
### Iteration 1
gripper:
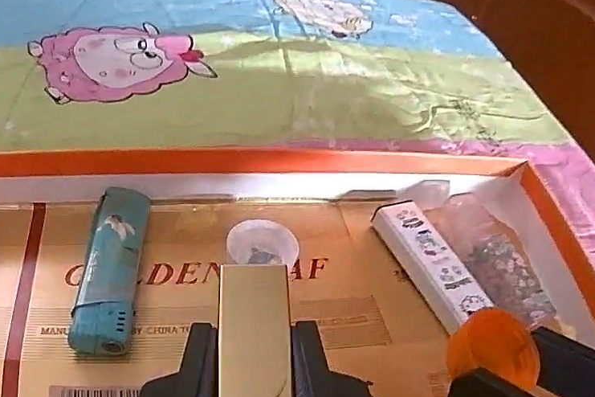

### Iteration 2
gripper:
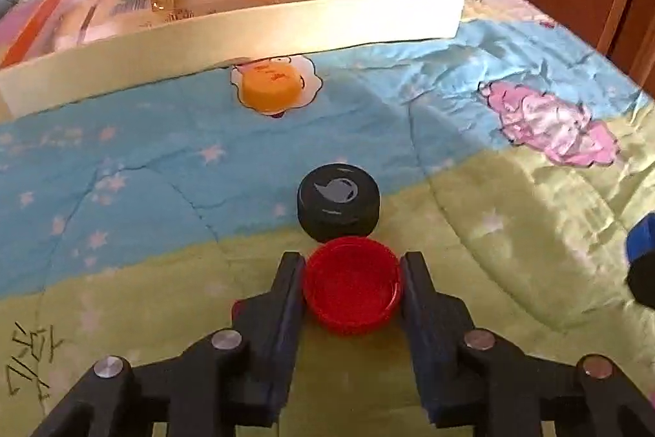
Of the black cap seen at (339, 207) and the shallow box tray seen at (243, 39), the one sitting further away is the shallow box tray.
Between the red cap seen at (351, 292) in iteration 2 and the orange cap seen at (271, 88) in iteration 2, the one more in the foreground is the red cap.
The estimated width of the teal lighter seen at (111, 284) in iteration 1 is 2 cm.
